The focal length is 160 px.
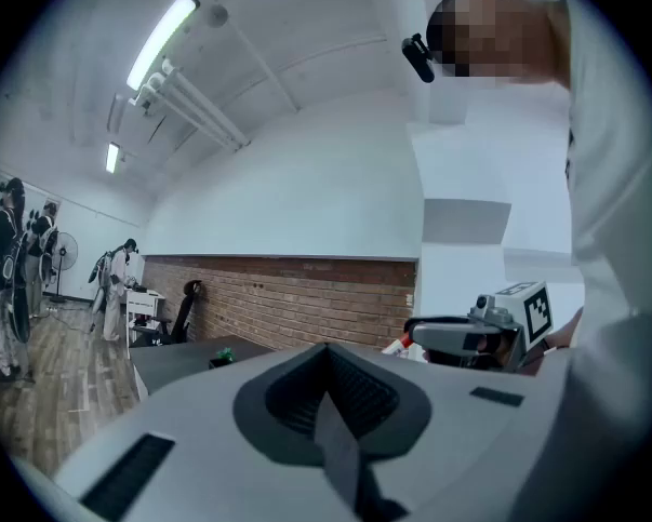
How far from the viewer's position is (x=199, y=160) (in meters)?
2.122

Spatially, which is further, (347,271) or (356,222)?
(347,271)

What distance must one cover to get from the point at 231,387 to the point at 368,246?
841mm

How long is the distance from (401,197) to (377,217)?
0.597 feet

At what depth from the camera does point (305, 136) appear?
4.029ft

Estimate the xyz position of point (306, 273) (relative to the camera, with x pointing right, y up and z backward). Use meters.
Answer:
(-0.132, -0.088, -1.095)

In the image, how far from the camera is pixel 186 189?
6.729 feet

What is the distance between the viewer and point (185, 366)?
1.832 ft

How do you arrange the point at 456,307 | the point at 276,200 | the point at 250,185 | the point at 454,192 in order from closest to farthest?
the point at 454,192 → the point at 456,307 → the point at 276,200 → the point at 250,185

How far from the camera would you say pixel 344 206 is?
3.081 feet

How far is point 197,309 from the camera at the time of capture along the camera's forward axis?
1.496 metres

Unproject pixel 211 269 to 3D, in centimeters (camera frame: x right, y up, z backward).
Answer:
(-121.0, -9.0, -151.2)

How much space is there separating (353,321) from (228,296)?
1.121 m

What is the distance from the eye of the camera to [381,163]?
0.912 meters

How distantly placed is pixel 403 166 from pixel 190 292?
6.660 ft

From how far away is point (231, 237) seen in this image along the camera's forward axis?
1.270 m

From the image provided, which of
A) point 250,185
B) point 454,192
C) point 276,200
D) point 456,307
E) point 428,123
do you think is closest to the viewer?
point 454,192

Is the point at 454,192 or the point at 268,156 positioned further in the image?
the point at 268,156

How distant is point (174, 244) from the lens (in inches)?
69.74

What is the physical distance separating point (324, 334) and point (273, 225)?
2.684ft

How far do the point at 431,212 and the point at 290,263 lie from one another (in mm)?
921

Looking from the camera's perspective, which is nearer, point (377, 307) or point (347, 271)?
point (377, 307)

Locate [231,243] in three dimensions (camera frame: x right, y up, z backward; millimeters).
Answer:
(-789, 147, -1254)
